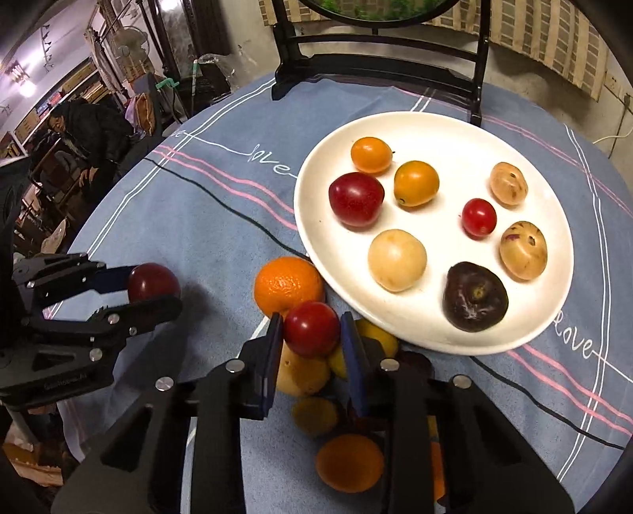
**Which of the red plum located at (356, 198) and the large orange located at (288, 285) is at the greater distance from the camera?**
The red plum

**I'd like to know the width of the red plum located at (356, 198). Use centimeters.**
Approximately 3.9 centimeters

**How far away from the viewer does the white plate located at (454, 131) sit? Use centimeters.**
Approximately 21.3 centimeters

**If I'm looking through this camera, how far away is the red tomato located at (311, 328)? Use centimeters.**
Approximately 11.1 centimeters

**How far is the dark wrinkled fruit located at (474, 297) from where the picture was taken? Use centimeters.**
Approximately 12.3 centimeters

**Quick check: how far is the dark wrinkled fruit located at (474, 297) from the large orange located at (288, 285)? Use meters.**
Approximately 0.114 meters

